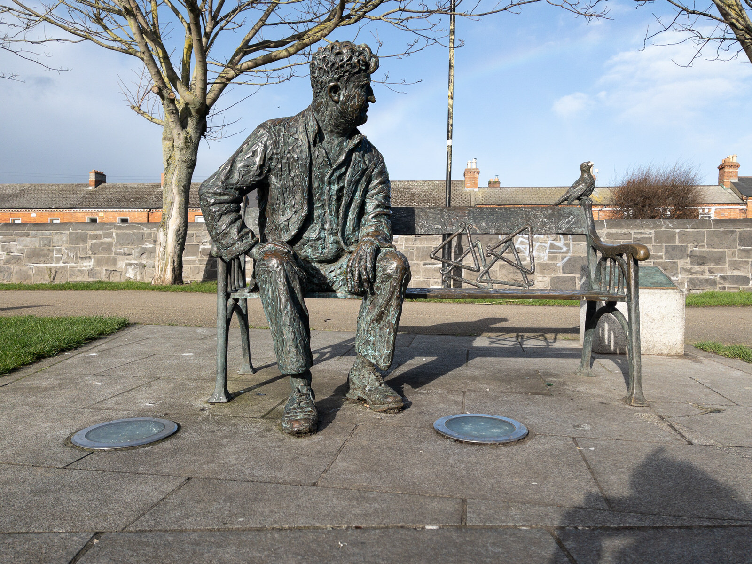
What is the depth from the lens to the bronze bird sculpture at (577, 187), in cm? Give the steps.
Edges: (589, 161), (559, 204)
Real size across the line of sight ≈ 37.8 cm
Size in pixels = √((589 - 559)² + (204 - 161)²) = 52 px
Focal length ≈ 550 px
Distance = focal length · real size / size in pixels = 550 · 37.8 / 52 = 399.8 cm
